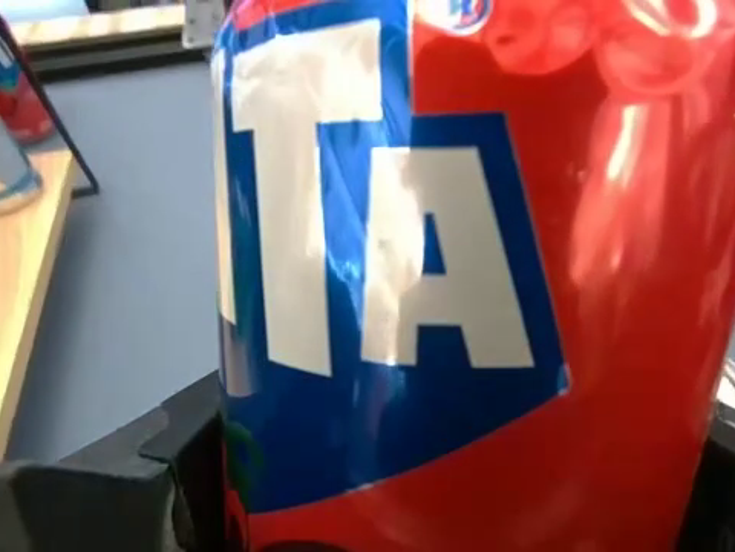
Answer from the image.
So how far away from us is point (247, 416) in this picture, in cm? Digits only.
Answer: 6.4
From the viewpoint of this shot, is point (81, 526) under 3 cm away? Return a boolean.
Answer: false
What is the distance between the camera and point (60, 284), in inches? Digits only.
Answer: 14.6
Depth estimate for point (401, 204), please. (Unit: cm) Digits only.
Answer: 5.3
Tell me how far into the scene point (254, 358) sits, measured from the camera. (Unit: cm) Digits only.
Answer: 6.3
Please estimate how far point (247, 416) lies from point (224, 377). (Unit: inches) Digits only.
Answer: 0.3
